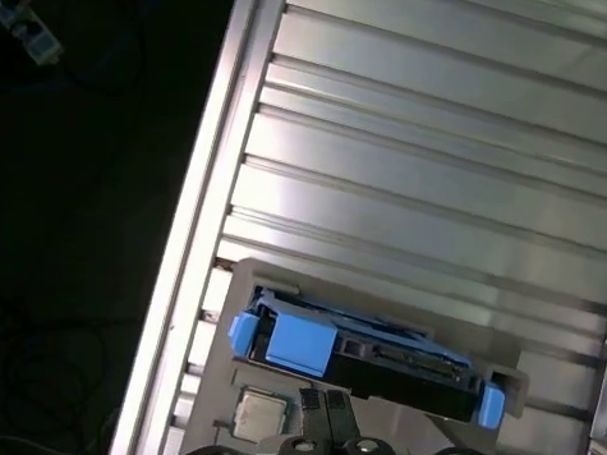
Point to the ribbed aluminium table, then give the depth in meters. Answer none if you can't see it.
x=458, y=161, 0.38 metres
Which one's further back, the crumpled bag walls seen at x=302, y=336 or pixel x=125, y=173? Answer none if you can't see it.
none
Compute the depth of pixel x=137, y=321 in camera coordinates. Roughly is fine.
1.18 metres
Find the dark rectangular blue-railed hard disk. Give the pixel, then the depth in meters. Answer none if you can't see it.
x=378, y=357, 0.22 metres
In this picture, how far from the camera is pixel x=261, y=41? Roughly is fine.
0.38 metres
